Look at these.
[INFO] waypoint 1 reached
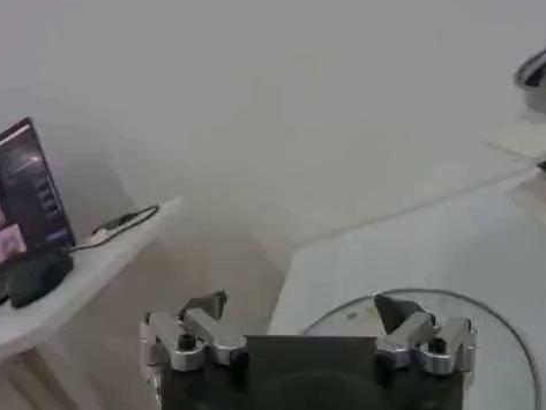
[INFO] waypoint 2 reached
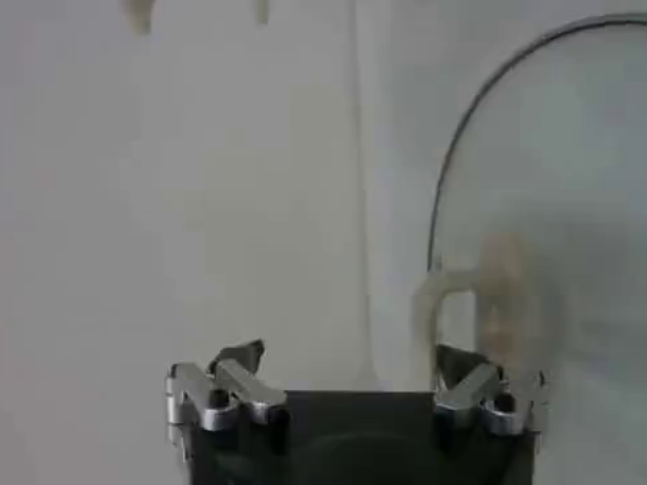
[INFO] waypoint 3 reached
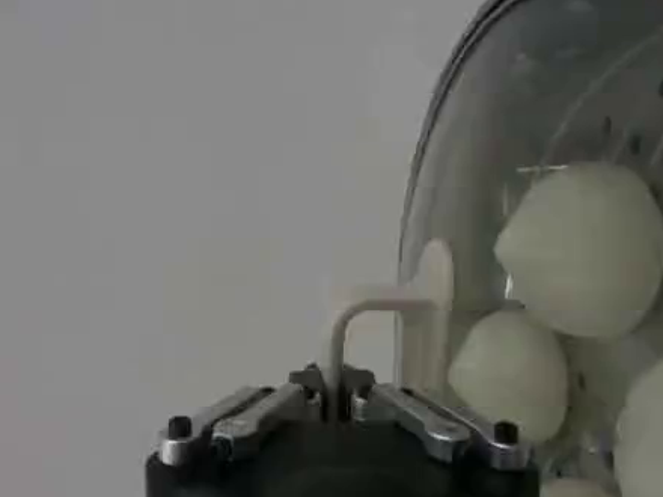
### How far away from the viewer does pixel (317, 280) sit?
It's about 50.5 cm away.

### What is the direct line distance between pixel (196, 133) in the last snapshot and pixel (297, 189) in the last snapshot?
Around 10.8 cm.

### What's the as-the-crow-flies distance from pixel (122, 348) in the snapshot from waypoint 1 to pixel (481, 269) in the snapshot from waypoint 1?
Approximately 95.2 cm.

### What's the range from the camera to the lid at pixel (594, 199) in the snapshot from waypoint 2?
About 18.1 cm from the camera.

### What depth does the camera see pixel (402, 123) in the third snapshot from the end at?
Pixel (402, 123) in the third snapshot from the end sits about 65.1 cm away.

